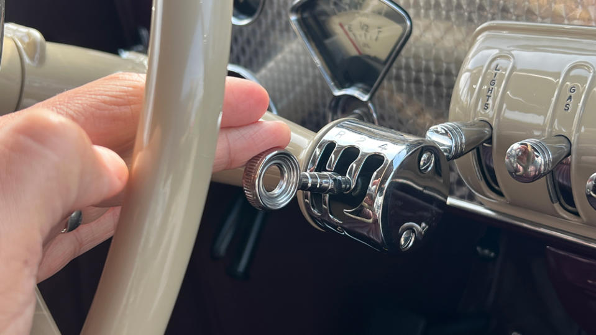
From where the camera stands, is the chrome lever near (286, 180) or the surface at (189, 59) closer? Answer: surface at (189, 59)
From where the camera stands, is the surface at (11, 278) or the chrome gear shift unit near (360, 183) closer? Answer: surface at (11, 278)
From where the camera stands, is the surface at (506, 55) or the surface at (499, 266) closer? Answer: surface at (506, 55)
Tell me the distance between the chrome lever near (286, 180) and the chrome gear shift unit near (360, 183). (Unit: cm) Just the number. Answer: 5.2
The surface at (189, 59) from the surface at (11, 278), distance? (Unit: cm) Just the number. Answer: 8.8
Could you tell me how far apart the surface at (499, 266) and the surface at (506, 55) really are? (Unit: cm) Just the number. Answer: 12.5
